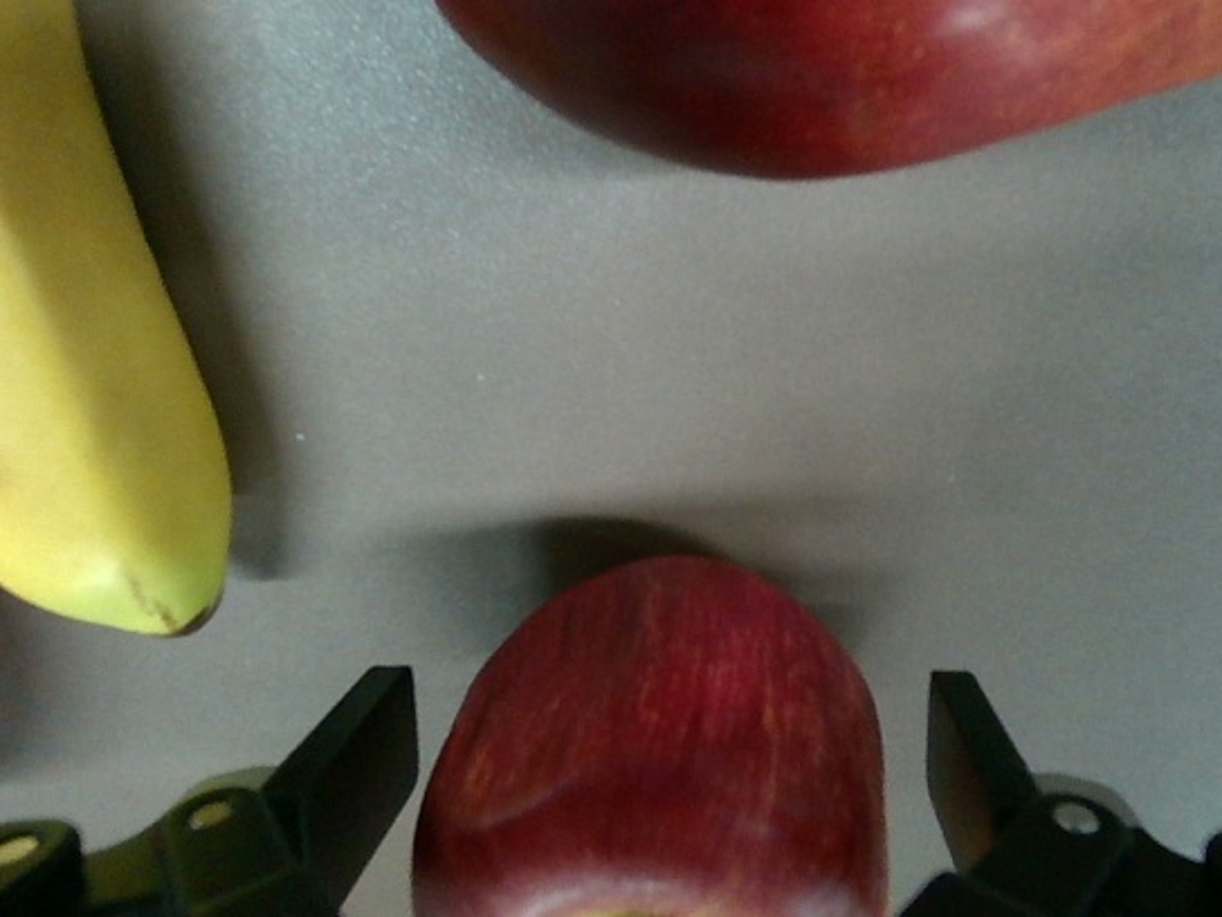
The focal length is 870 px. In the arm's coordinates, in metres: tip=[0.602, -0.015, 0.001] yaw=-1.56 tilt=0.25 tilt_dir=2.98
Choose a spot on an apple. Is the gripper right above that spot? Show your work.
Apple: pixel (654, 727)
Where the gripper would land: (675, 690)
Gap right in the picture ≈ 0.003 m
Gap up in the picture ≈ 0.036 m (measured parallel to the ground, though from here the point appears below the landing spot)
Picture right, in the arm's axes = (cos(yaw), sin(yaw)) = (cos(-1.56), sin(-1.56)) = (0.011, -1.000)
Picture up, in the arm's axes = (-sin(yaw), cos(yaw)) = (1.000, 0.011)
Move = gap right × picture right + gap up × picture up = 0.003 × (0.011, -1.000) + 0.036 × (1.000, 0.011) = (0.036, -0.003) m
Target = tip + move = (0.602, -0.015) + (0.036, -0.003) = (0.638, -0.018) m
Distance to move = √(0.036² + (-0.003)²) = 0.036 m
Lined up (within 0.02 m)? 0.036 ≥ 0.02, so no
